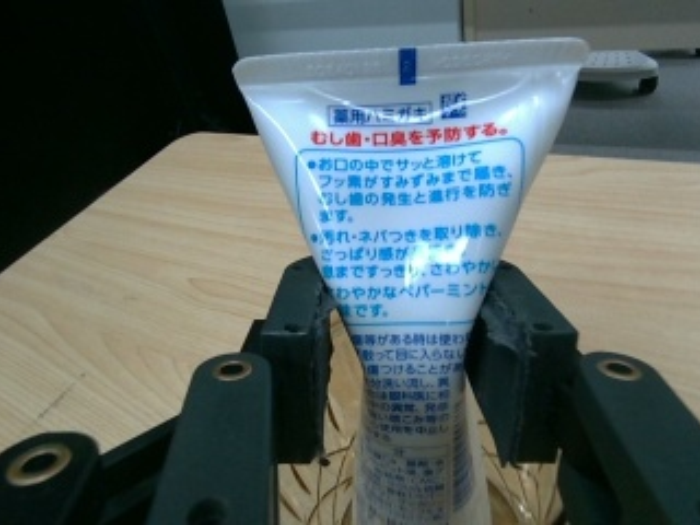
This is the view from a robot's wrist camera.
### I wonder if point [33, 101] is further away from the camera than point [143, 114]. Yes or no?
No

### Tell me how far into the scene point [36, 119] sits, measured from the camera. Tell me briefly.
Somewhere near 41.7 in.

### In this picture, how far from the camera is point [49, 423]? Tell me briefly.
Approximately 9.4 in.

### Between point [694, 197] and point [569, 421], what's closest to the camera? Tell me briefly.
Point [569, 421], it seems.

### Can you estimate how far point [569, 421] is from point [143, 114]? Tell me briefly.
About 55.7 in.

